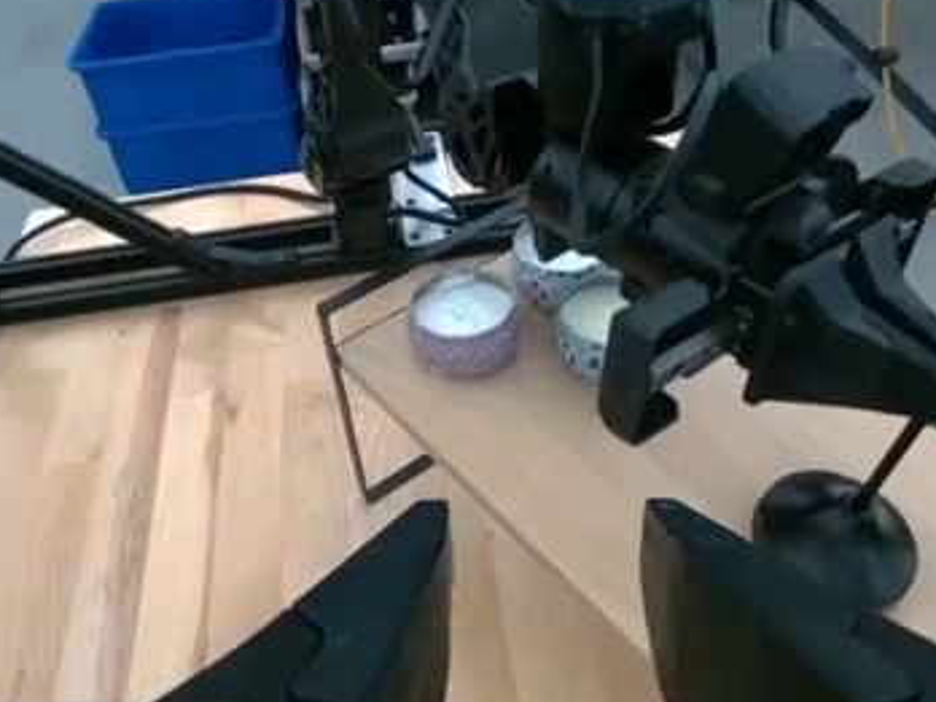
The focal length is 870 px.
Looking down the gripper's axis, the fingertips are behind the speckled cup at (539, 283) by 39.2 centimeters.
The axial distance from the jaws to the small cup at (574, 337) is 34.1 centimeters.
The lateral move that lines the hand up with the small cup at (574, 337) is 5.1 centimeters to the right.
